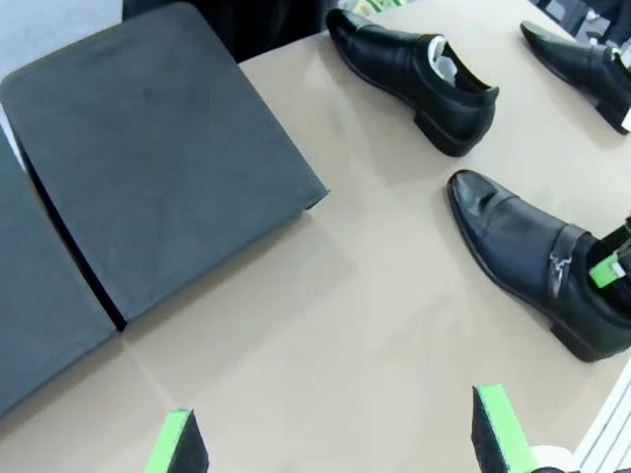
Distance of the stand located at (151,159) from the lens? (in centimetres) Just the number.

40.0

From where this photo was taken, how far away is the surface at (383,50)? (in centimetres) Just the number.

57.8

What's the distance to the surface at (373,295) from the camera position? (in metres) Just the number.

0.483

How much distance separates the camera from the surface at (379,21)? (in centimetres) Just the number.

70.9

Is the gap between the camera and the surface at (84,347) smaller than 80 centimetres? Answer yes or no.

yes

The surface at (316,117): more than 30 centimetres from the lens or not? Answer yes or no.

yes

